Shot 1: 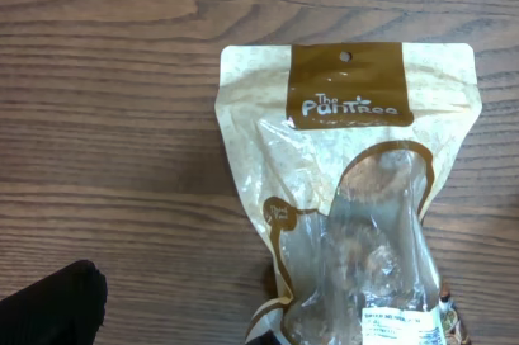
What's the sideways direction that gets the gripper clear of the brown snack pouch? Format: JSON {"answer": "left"}
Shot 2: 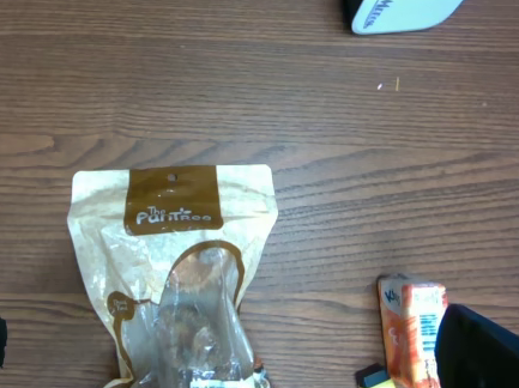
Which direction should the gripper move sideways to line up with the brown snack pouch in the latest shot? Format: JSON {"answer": "left"}
